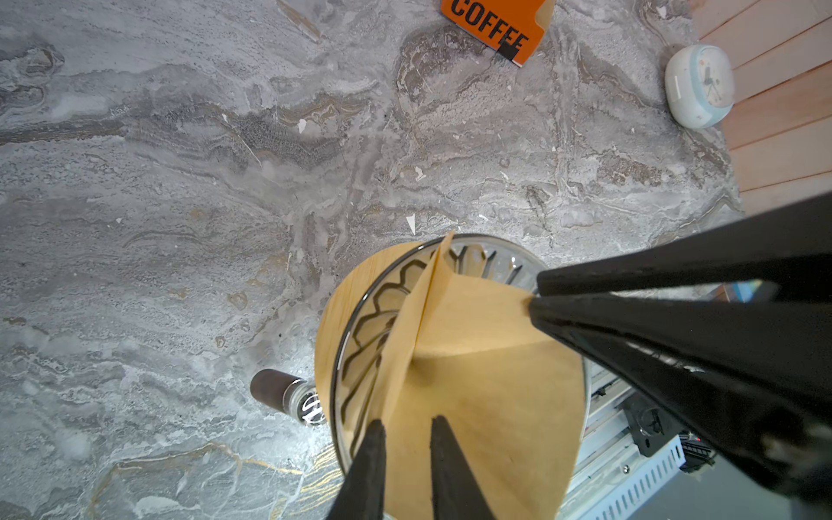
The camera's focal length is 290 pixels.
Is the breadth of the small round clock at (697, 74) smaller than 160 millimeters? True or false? true
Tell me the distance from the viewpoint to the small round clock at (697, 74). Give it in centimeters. about 39.4 centimeters
